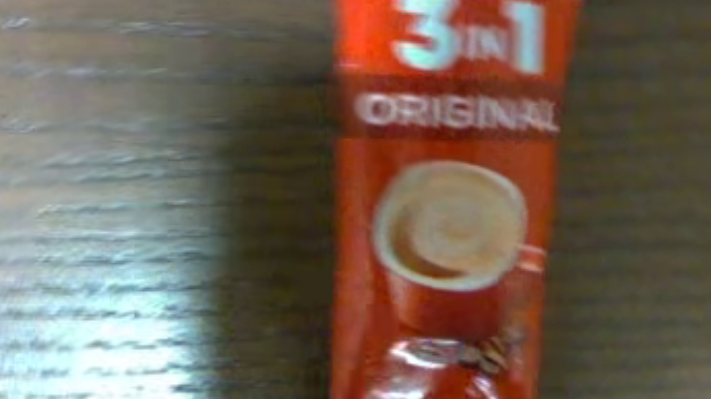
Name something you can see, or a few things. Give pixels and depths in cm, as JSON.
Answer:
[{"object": "counter", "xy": [17, 288], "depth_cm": 9.7}, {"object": "red sachet", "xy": [464, 185], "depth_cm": 7.7}]

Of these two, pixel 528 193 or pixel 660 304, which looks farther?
pixel 660 304

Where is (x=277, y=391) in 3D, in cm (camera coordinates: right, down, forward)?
(-1.1, 2.8, 9.9)

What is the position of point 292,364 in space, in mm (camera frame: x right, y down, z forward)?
(-9, 24, 98)

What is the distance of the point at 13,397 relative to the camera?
0.324ft

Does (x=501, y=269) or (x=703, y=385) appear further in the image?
(x=703, y=385)

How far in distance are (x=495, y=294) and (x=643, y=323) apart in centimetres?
3.5

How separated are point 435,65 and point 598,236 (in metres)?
0.039

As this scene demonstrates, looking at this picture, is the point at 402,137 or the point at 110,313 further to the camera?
the point at 110,313

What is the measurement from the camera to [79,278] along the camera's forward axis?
0.097 metres

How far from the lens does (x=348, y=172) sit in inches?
3.19

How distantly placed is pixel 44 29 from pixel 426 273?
59mm

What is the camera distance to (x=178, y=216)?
9.6 cm

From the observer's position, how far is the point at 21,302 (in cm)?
9.7

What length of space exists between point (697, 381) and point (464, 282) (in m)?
0.050

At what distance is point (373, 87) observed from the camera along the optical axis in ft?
0.255

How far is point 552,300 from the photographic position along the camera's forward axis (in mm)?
97

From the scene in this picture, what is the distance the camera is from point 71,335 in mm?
98
